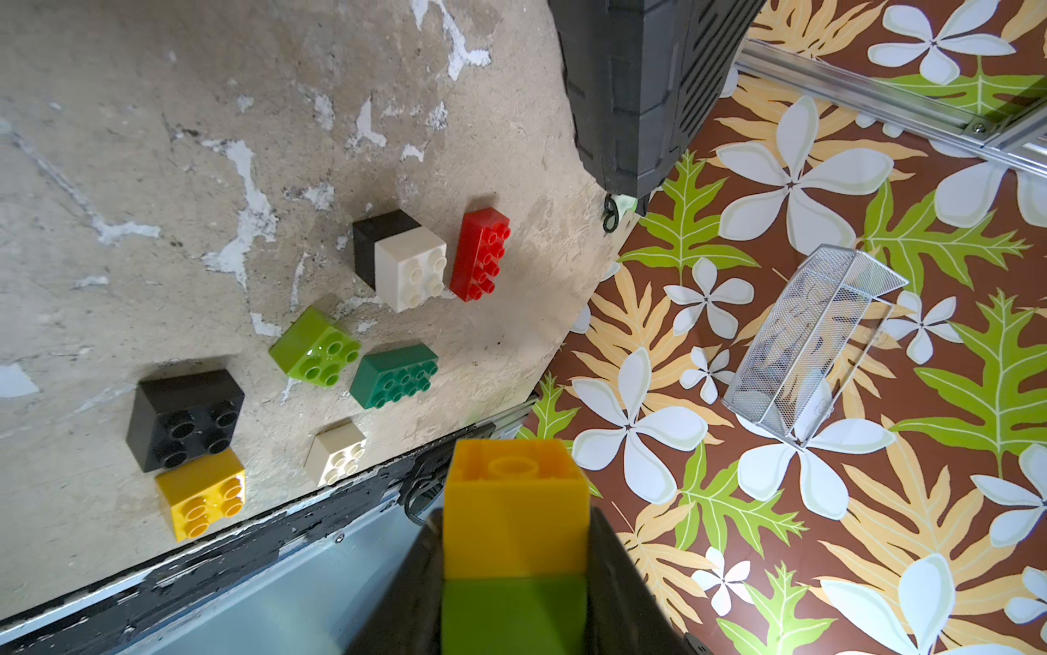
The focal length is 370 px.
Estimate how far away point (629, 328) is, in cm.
74.4
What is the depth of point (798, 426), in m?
0.62
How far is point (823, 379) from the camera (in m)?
0.61
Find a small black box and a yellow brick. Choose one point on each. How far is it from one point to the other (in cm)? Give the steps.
Small black box: at (187, 410), depth ≈ 15.4 cm
Yellow brick: at (518, 487), depth ≈ 7.9 cm
Offset in the image plane ≈ 13.9 cm
Depth offset = 15.4 - 7.9 = 7.5 cm
Distance = √(offset in the image plane² + depth offset²) = √(13.9² + 7.5²) = 15.8 cm
